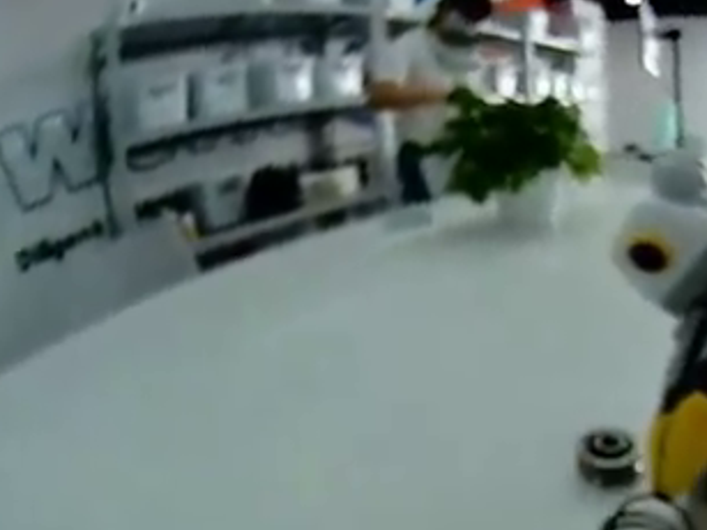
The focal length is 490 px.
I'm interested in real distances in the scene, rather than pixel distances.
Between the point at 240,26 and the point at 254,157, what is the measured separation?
0.84 meters

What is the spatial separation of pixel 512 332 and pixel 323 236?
34.46 inches

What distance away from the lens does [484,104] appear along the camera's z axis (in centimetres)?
98.2

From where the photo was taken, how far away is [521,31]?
327.5 cm

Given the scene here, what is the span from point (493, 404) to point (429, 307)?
0.854ft

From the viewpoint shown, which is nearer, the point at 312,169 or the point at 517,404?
the point at 517,404

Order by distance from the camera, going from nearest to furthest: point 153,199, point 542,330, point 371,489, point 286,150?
1. point 371,489
2. point 542,330
3. point 153,199
4. point 286,150

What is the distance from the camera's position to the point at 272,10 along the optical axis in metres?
2.21

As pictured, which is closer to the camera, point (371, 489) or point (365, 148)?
point (371, 489)

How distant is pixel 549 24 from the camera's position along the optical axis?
3.67m

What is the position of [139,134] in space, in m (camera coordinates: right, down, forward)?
(-0.970, -0.597, 1.973)

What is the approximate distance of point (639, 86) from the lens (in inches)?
164.46

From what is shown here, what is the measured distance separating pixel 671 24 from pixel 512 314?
5.28 meters

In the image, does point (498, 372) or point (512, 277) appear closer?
point (498, 372)

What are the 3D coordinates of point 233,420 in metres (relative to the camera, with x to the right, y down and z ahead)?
(-0.117, 0.135, 0.434)

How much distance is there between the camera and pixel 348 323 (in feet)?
2.01

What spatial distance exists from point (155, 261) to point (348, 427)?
108.6cm

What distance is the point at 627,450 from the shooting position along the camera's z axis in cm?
24.4

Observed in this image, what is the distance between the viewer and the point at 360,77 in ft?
8.59

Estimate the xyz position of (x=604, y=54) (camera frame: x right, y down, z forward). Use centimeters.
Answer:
(237.1, -236.2, 436.5)

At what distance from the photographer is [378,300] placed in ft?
2.25

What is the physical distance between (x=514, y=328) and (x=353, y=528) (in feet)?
1.01

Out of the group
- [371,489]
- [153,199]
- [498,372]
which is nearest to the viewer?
[371,489]
